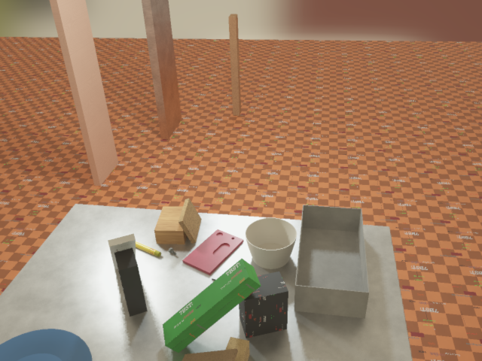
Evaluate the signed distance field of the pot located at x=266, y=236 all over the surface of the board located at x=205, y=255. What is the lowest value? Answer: 4.2 centimeters
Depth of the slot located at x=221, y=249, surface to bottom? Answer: 0.5 centimeters
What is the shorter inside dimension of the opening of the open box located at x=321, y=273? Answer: 15.9 centimeters
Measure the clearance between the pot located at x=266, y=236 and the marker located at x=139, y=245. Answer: 24.1 centimeters
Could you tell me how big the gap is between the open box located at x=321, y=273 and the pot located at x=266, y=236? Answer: 0.8 centimeters
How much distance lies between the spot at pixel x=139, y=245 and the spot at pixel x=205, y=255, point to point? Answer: 19.1 centimeters
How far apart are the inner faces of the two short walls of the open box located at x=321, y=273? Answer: 31.5 centimeters
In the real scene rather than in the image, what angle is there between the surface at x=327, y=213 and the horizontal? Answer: 90 degrees
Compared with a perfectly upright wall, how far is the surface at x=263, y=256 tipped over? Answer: 12 degrees
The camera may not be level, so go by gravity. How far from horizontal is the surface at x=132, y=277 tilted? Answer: 90 degrees
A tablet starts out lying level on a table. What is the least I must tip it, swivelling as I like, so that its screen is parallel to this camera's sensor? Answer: 58 degrees
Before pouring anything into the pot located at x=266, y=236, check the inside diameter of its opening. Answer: 13.3 centimeters
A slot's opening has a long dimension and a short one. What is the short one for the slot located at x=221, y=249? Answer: 2.7 centimeters
